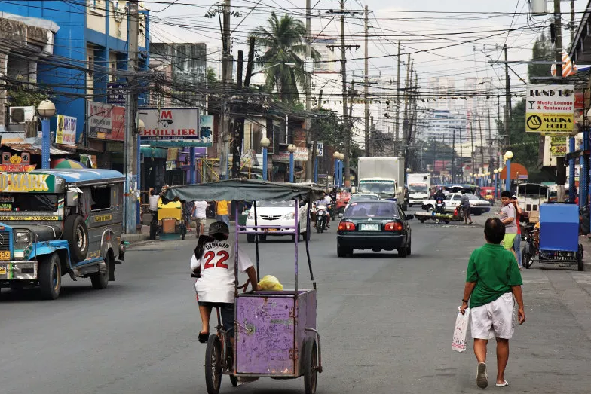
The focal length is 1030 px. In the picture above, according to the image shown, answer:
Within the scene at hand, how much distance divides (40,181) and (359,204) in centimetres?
1251

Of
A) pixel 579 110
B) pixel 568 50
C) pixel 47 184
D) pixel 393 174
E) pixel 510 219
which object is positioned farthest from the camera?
pixel 393 174

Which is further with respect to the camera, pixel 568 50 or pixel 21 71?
pixel 568 50

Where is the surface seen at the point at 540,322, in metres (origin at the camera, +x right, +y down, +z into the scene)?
(3.56, 1.83, 15.01)

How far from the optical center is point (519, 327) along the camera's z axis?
14.5 metres

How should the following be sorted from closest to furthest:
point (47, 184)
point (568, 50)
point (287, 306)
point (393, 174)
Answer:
point (287, 306) → point (47, 184) → point (568, 50) → point (393, 174)

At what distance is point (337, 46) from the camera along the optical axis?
67696 millimetres

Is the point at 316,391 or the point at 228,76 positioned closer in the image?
the point at 316,391

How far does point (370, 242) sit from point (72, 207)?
11187 millimetres

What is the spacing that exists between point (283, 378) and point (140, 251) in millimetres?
23798

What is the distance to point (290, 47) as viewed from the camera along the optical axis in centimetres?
6631

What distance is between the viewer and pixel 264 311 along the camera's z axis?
9014 millimetres

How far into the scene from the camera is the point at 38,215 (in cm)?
1844

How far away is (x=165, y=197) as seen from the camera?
998 centimetres

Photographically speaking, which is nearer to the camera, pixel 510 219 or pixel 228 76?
pixel 510 219

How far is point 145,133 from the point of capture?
4648 centimetres

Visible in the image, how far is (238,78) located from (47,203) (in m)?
29.1

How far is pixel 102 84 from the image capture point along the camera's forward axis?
48053mm

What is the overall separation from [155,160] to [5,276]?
3871 cm

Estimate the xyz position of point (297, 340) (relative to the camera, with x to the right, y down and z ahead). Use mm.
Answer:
(16, 1231, 8922)

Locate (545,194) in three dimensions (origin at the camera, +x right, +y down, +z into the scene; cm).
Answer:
(1795, -16, 7402)

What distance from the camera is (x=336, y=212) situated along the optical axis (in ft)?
212

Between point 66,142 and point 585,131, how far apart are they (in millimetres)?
20854
